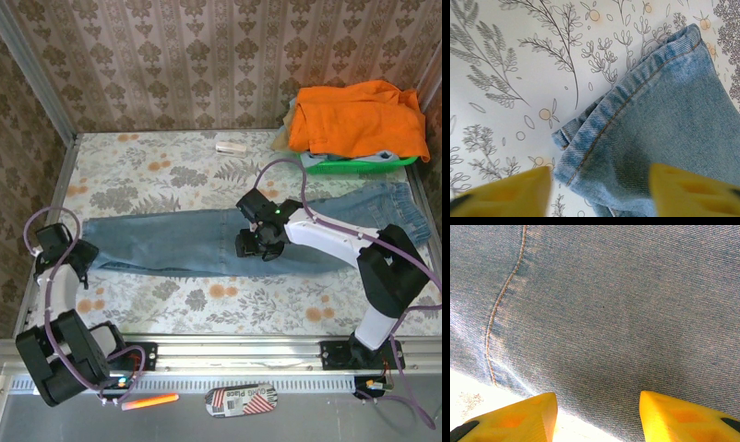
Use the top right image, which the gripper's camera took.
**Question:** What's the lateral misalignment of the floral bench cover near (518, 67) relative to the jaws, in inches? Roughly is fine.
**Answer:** Left 2 inches

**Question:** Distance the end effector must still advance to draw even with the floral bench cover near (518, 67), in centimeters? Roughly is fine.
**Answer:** 6 centimeters

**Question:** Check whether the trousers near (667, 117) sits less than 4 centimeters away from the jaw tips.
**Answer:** No

